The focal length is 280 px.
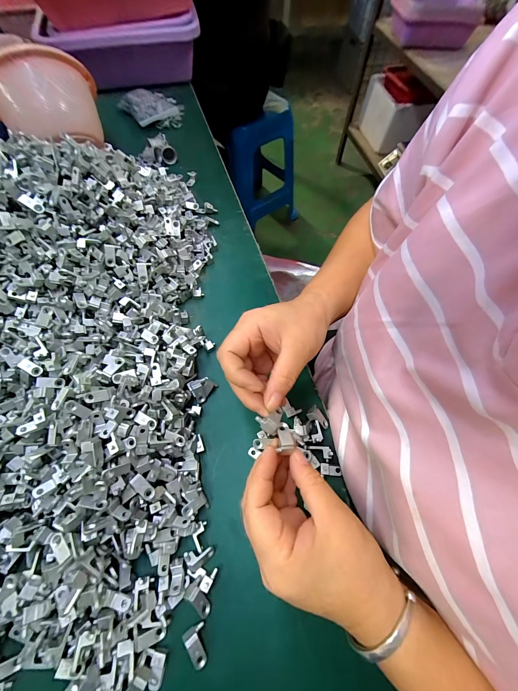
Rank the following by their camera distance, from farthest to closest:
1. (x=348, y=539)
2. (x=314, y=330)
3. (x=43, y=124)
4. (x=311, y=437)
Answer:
(x=43, y=124) > (x=311, y=437) > (x=314, y=330) > (x=348, y=539)

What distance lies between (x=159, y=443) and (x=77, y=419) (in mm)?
75

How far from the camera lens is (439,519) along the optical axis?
15.4 cm

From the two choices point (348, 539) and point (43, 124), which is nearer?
point (348, 539)

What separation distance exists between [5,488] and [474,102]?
43.7 centimetres

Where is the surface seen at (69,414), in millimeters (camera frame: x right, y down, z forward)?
(-169, 61, 247)

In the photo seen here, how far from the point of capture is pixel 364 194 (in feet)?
4.70

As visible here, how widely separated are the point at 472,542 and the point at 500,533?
0.01 m

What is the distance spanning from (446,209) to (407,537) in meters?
0.20

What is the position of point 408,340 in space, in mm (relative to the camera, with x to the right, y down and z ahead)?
(106, -4, 195)

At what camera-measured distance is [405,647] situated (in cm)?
15.5

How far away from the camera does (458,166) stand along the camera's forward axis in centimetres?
16.7

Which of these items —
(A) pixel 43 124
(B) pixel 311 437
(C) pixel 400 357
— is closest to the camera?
(C) pixel 400 357

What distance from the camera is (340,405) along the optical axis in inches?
11.29

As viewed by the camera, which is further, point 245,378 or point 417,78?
point 417,78

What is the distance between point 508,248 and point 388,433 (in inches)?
5.16

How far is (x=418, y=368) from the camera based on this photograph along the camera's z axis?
19.1 centimetres

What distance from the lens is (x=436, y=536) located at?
0.15 m

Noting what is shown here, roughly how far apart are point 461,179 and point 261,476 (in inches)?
8.58

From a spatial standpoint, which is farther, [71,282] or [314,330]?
[71,282]

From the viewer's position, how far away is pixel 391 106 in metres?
1.10

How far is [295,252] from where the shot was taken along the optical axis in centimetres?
136.8

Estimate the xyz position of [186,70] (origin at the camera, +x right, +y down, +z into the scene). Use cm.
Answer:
(-15.0, -56.5, 57.0)
